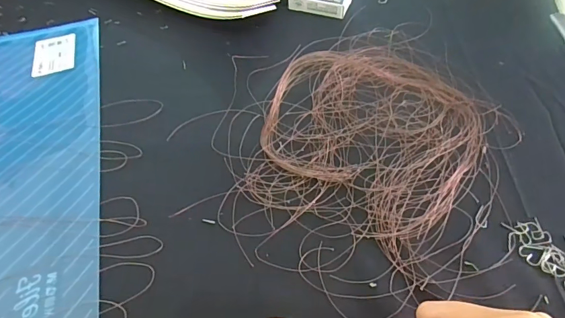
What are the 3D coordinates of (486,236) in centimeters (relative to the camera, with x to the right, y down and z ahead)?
(12.5, 4.8, 23.2)

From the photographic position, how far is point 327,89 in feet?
1.006

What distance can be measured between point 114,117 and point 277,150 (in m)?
0.130

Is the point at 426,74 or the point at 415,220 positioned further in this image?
the point at 426,74

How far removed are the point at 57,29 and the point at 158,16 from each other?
0.093 metres

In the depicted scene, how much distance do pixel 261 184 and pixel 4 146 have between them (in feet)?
0.631

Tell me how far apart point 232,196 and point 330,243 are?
70 millimetres

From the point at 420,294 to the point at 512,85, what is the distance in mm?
203

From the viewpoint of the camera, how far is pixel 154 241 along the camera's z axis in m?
0.237

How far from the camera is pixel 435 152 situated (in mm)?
264

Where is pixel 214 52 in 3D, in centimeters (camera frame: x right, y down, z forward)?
(-5.9, -9.3, 34.5)

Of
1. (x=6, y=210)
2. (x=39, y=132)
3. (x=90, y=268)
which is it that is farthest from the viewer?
(x=39, y=132)

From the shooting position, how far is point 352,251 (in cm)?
22.7

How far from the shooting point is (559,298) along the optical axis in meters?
0.207

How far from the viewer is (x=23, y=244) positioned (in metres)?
0.242

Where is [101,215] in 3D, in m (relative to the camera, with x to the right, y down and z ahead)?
(-0.113, 0.035, 0.249)

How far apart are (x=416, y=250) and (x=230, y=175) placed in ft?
0.419

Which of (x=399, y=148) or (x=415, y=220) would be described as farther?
(x=399, y=148)

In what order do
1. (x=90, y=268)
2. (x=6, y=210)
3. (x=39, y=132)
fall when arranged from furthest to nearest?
1. (x=39, y=132)
2. (x=6, y=210)
3. (x=90, y=268)

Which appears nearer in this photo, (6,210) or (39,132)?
(6,210)

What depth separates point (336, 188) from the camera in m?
0.254

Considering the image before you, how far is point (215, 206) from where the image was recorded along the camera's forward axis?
0.824 feet

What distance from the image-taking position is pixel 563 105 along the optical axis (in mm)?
297
